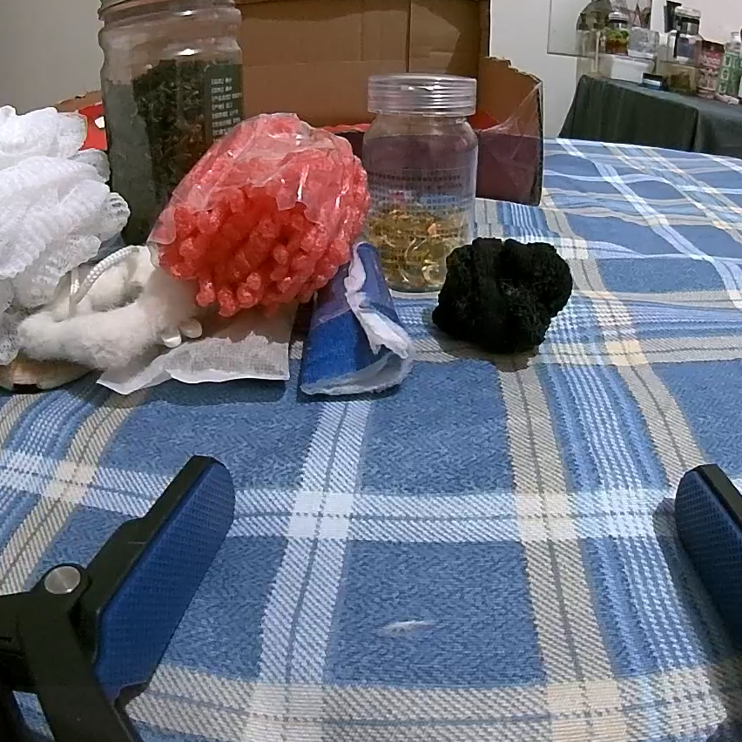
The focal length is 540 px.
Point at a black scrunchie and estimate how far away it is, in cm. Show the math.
Location: (502, 295)
Endpoints: (446, 277), (561, 310)
Size in the image = sqrt((561 - 446)^2 + (310 - 277)^2) = 120 px
Physical size ≈ 3.6 cm
Distance from the camera = focal length * physical size / size in the image = 540 * 3.6 / 120 = 16.2 cm
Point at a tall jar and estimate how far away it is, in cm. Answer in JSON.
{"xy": [173, 59], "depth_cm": 15.2}
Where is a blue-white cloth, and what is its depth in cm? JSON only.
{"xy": [448, 657], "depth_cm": 7.6}
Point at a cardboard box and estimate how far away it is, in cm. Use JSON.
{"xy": [313, 51], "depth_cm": 47.8}
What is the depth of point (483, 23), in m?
0.47
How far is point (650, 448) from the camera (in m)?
0.13
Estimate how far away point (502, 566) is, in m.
0.10
